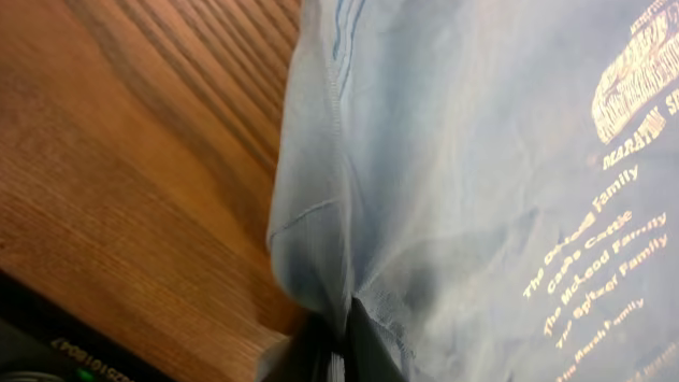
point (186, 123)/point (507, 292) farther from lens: Point (507, 292).
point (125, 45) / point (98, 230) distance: 9 cm.
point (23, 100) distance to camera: 16 cm.
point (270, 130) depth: 18 cm.
